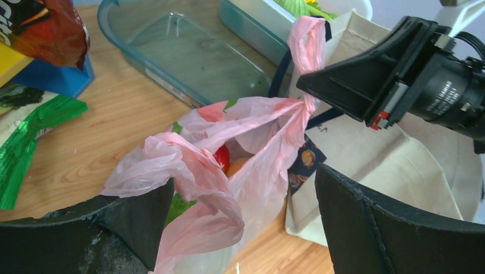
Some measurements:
Operator: how far forward must the claw go to be level with the pink bag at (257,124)
Robot: 9.7cm
Operator: Which way should the end effector shift to line up with the pink bag, left or right?
Robot: right
